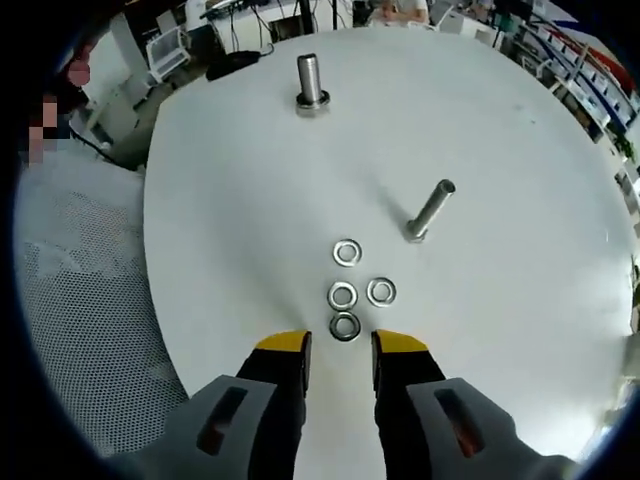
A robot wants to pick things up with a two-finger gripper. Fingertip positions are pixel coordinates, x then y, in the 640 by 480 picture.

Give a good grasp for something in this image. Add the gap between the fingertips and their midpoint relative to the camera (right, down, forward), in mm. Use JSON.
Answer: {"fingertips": [[403, 206], [450, 221]], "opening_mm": 32, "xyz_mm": [55, -14, 118]}

